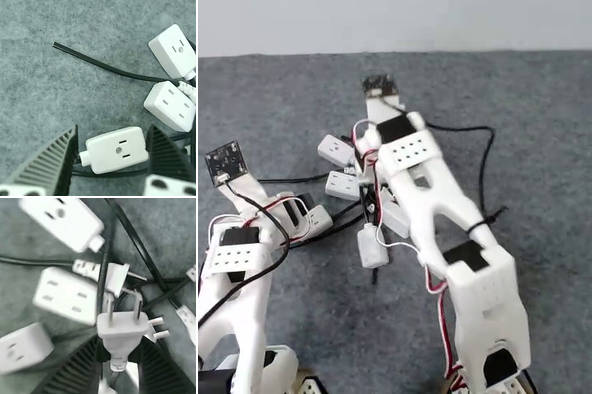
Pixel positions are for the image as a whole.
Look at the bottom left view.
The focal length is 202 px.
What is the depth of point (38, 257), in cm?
18.6
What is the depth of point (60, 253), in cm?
18.3
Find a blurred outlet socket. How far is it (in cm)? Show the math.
Position in the image: (13, 350)
Edge pixels: (10, 333), (25, 368)
Size in pixels = √((25 − 10)² + (368 − 333)²) = 38 px
Physical size ≈ 3.7 cm
Distance from the camera = focal length × physical size ÷ size in pixels = 202 × 3.7 ÷ 38 = 19.7 cm
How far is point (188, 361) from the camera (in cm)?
19.1
